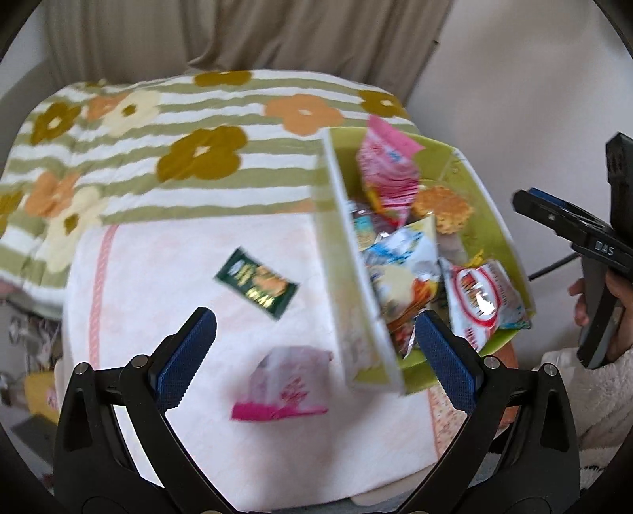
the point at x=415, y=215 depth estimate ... 285 mm
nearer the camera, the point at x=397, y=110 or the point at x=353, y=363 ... The point at x=353, y=363
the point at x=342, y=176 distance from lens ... 334 mm
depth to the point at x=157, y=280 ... 271 mm
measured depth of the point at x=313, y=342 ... 283 mm
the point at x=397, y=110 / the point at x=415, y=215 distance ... 907 mm
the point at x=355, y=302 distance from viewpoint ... 212 mm
